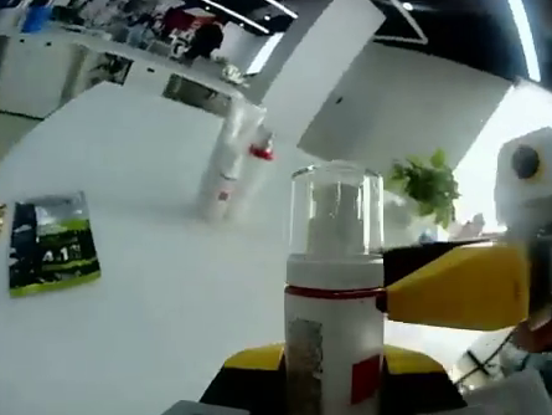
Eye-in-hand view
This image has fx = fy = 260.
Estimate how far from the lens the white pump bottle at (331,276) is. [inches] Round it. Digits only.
3
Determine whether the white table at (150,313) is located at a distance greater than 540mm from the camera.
No.
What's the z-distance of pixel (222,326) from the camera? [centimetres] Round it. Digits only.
25
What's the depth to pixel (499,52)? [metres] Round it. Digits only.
1.71
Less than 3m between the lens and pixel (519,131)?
Yes.
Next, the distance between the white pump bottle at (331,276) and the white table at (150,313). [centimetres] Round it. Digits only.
22
